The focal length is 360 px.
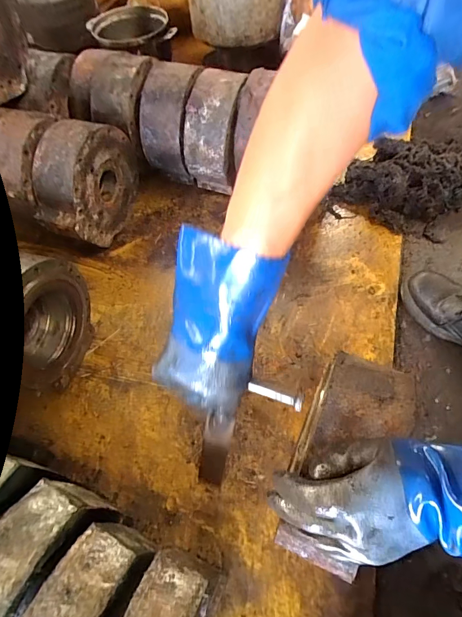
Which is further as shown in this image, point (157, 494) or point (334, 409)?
point (157, 494)

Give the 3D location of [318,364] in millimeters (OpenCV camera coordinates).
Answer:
(151, 97, 626)

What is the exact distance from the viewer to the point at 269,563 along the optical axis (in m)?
0.487

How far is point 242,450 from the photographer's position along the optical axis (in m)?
0.561

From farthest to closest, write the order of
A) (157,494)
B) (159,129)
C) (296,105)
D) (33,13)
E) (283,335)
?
(33,13) > (159,129) > (283,335) > (157,494) > (296,105)

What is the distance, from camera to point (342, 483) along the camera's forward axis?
0.314 meters

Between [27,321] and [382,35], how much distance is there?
56.6 centimetres

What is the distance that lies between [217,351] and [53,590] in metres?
0.267

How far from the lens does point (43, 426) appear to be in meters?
0.594

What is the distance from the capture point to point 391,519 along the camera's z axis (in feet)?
0.975

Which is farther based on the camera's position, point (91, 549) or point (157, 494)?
point (157, 494)

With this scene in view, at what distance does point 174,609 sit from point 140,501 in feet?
0.712

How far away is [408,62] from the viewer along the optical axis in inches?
7.93

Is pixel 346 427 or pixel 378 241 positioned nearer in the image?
pixel 346 427

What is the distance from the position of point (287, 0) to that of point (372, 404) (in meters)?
1.237

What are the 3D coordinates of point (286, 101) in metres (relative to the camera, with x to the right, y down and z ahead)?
(0.038, -0.143, 0.251)

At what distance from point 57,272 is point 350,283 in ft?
1.716

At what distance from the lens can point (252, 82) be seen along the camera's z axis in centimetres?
69.1

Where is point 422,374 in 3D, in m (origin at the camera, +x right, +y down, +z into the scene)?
(0.323, 0.111, 0.612)

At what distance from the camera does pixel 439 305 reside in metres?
0.623

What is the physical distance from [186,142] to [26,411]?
1.875ft

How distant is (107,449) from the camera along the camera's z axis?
0.572m

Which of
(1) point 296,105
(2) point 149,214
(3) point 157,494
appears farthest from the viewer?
(2) point 149,214
